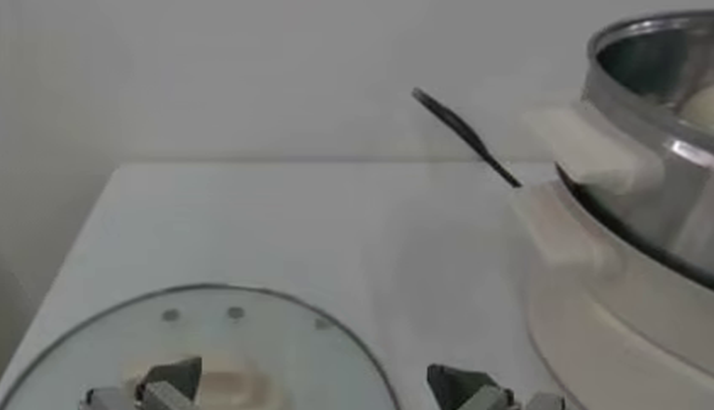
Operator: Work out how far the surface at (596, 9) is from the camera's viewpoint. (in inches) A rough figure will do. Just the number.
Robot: 24
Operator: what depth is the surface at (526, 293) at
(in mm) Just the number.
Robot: 506
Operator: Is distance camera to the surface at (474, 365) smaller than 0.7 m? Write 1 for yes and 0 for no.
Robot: 1
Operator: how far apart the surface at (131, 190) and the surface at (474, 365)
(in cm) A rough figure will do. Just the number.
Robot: 40
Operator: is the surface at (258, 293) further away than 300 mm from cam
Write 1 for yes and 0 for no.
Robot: 1
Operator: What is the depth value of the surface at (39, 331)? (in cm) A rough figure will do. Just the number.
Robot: 42
